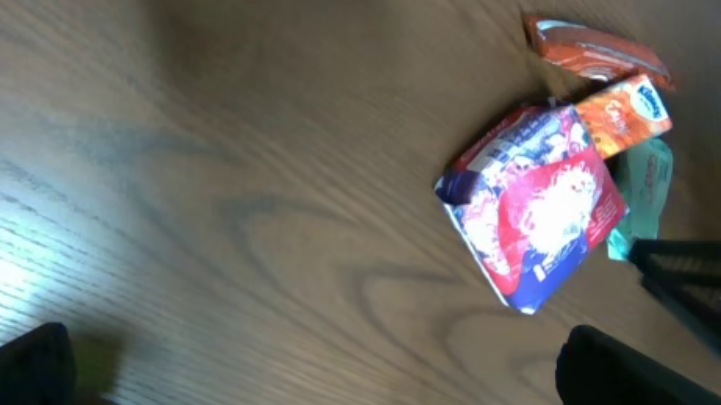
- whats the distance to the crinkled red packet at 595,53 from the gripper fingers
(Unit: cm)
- 41.7 centimetres
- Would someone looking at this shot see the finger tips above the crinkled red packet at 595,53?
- no
